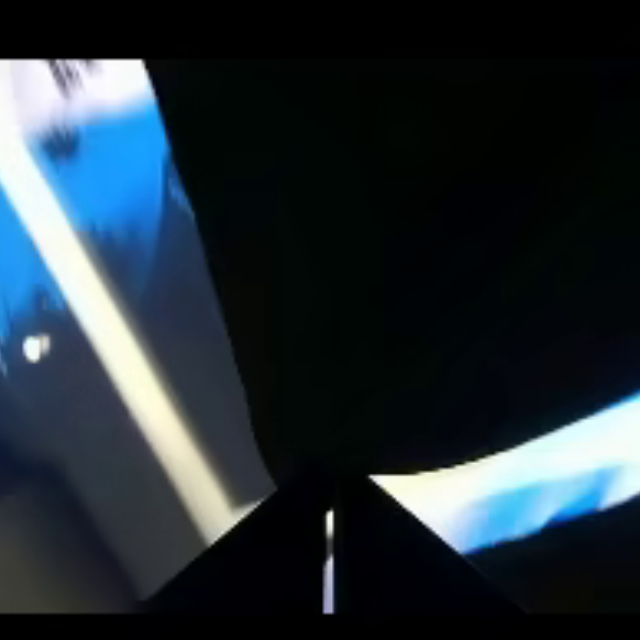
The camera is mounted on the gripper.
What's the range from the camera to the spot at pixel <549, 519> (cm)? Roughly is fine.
22
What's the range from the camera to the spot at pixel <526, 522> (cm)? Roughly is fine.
22
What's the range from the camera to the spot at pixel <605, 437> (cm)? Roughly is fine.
21
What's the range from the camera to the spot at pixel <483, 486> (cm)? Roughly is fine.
22
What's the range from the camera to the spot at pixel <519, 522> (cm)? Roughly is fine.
22
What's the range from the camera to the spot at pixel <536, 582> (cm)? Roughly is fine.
23
